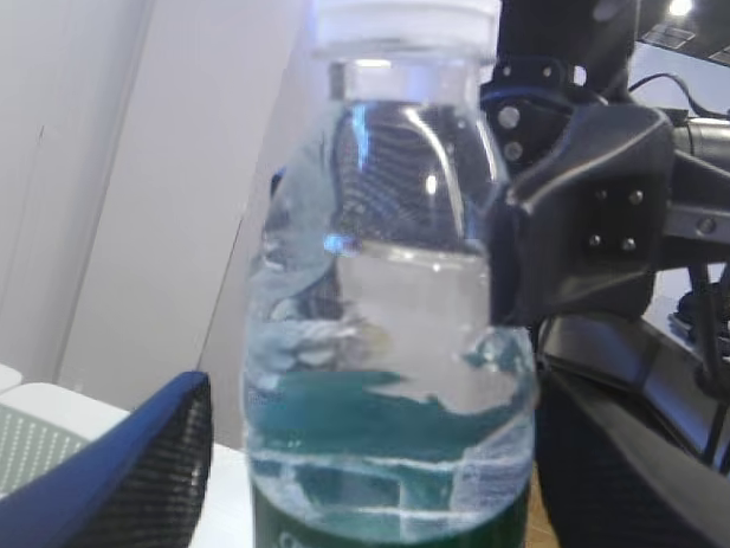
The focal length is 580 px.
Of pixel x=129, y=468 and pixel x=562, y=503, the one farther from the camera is pixel x=562, y=503.
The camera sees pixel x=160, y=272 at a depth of 6 ft.
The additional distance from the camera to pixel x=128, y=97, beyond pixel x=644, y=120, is 5 ft.
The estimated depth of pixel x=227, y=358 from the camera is 6 ft.
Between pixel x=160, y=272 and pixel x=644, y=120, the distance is 6 ft.
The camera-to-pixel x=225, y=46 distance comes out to 5 ft.
